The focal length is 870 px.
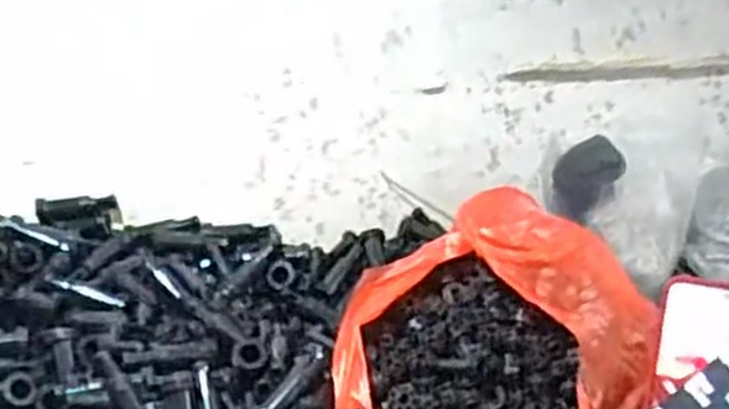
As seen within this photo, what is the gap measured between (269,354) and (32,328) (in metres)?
0.202

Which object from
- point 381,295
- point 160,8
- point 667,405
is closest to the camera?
point 667,405

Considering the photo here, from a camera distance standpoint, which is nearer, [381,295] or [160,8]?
[381,295]

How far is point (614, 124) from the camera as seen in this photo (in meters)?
0.860

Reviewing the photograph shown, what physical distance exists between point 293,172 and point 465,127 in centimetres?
17.0

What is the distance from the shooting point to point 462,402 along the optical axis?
587mm

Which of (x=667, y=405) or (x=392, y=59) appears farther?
(x=392, y=59)

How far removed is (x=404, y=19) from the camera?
79.5cm

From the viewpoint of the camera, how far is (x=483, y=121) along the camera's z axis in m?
0.842

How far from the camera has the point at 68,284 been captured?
2.401 feet

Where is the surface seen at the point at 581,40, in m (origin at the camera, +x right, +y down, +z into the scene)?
(0.205, -0.154, 0.823)

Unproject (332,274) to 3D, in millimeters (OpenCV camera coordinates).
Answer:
(-29, 67, 816)

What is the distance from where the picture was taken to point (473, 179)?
2.854ft

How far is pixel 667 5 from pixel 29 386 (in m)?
0.647

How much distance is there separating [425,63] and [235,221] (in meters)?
0.234

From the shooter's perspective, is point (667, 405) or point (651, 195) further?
point (651, 195)

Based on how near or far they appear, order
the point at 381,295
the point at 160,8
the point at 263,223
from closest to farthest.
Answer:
1. the point at 381,295
2. the point at 160,8
3. the point at 263,223

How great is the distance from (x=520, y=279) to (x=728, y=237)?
0.293 m

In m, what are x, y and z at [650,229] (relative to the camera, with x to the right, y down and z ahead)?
(0.261, 0.022, 0.775)

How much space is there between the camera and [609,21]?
82.0 cm

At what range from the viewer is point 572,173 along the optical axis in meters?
0.755

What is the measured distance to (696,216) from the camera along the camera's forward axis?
0.789m

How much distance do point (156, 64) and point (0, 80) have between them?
128 mm
